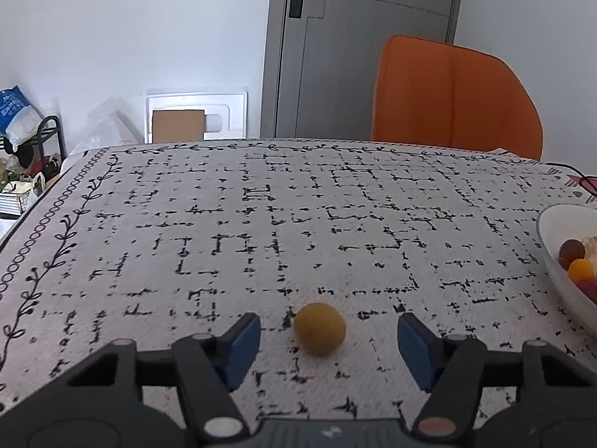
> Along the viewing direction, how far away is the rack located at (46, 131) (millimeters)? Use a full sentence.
The distance from the camera to the rack located at (46, 131) is 1220 millimeters.
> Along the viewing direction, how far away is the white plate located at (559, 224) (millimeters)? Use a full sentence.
The distance from the camera to the white plate located at (559, 224) is 283 millimeters.
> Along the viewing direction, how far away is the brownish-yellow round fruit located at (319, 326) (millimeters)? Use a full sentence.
The distance from the camera to the brownish-yellow round fruit located at (319, 326) is 178 millimeters.
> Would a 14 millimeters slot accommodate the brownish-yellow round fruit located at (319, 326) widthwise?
no
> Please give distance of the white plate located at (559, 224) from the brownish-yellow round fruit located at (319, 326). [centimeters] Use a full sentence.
The real-world distance between the white plate located at (559, 224) and the brownish-yellow round fruit located at (319, 326) is approximately 24.2 centimeters.
